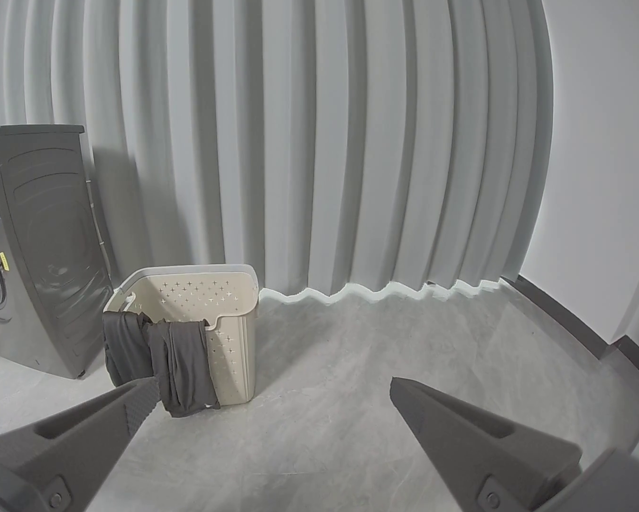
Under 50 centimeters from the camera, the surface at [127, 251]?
Nope.
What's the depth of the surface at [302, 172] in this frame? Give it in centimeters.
About 96.8 centimeters.
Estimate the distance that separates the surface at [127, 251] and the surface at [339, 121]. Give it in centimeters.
About 108.5 centimeters.
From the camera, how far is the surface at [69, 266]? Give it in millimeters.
About 545 millimeters.
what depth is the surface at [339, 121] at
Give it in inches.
About 35.1 inches.
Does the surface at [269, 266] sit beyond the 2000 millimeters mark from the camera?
Nope.
